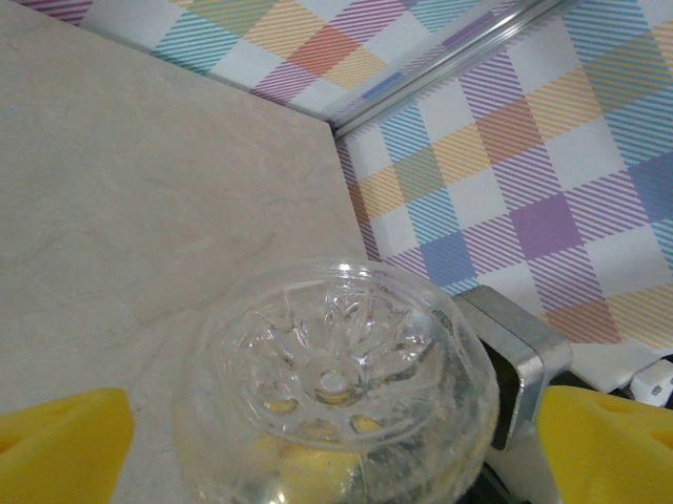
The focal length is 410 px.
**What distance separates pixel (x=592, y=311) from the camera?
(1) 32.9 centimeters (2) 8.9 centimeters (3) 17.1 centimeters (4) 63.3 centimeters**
4

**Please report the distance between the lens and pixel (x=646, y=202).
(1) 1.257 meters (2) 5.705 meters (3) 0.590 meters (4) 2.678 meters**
3

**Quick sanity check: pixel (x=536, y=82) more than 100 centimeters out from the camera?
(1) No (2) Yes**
1

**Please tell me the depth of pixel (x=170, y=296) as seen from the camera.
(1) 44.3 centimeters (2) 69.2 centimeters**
1

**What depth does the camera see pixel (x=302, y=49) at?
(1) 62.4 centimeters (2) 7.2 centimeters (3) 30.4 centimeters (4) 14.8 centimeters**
1

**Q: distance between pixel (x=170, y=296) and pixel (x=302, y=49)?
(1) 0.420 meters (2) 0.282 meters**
1

